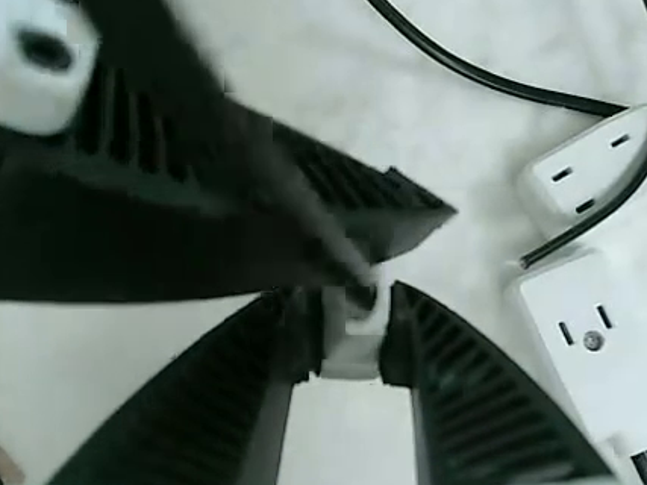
- How far away does the point at (329, 364) sit from the point where this was shot? Measure in cm. Tell me briefly.
- The point at (329, 364) sits 12.8 cm from the camera.
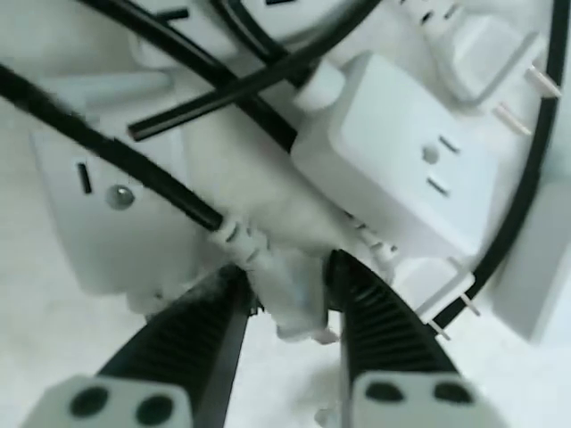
- How far away does the white boxy outlet socket near (401, 170) sit from the point where this was shot? Measure in cm. Tell me briefly.
- The white boxy outlet socket near (401, 170) sits 8.7 cm from the camera.
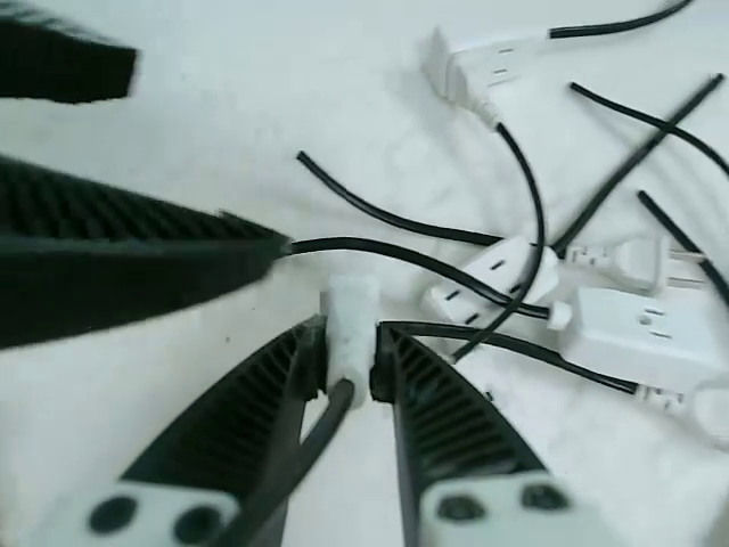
- How far away does the white two-prong plug near (350, 305) sit from the point where this was shot? Measure in cm. Tell me briefly.
- The white two-prong plug near (350, 305) sits 13.3 cm from the camera.
